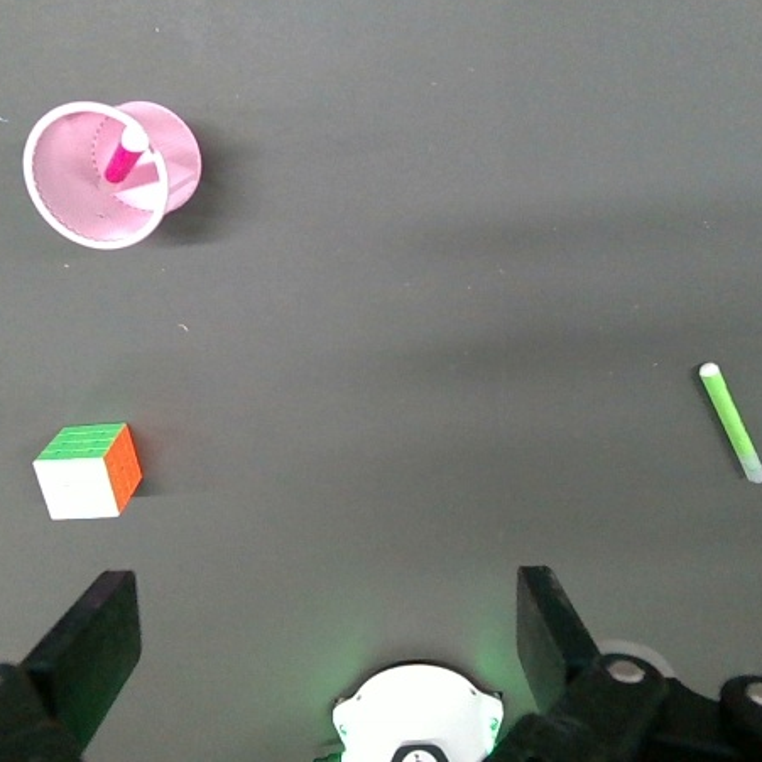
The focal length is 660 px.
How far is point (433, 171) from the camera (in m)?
0.49
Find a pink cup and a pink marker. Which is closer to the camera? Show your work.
Pink cup: pixel (102, 195), depth ≈ 46.6 cm
Pink marker: pixel (132, 146), depth ≈ 38.8 cm
Compare the depths: 38.8 < 46.6
Answer: pink marker
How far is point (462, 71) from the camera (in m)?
0.46
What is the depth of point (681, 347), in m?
0.55
